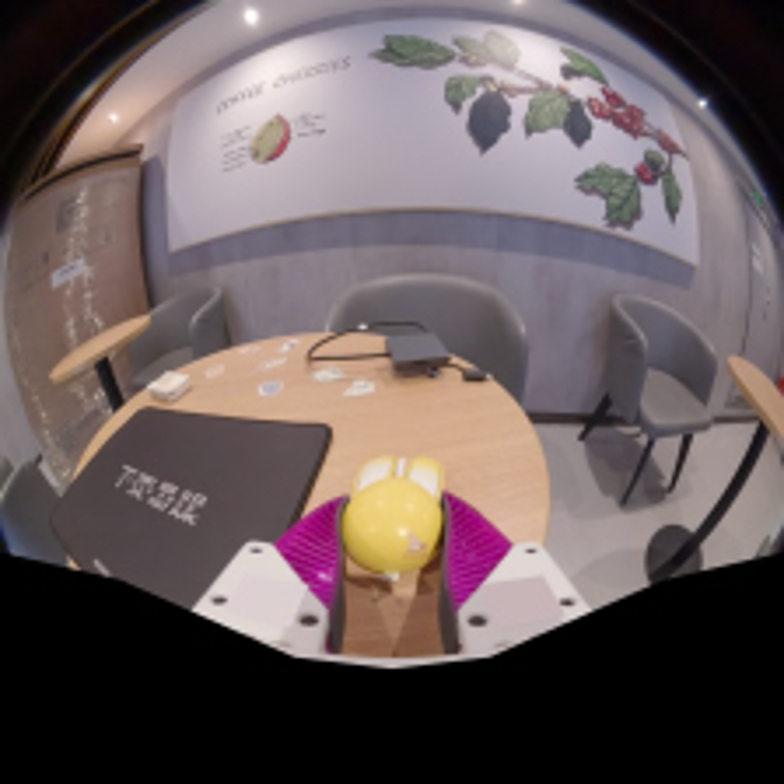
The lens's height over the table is 17.8 cm.
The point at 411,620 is 0.0 cm above the table.
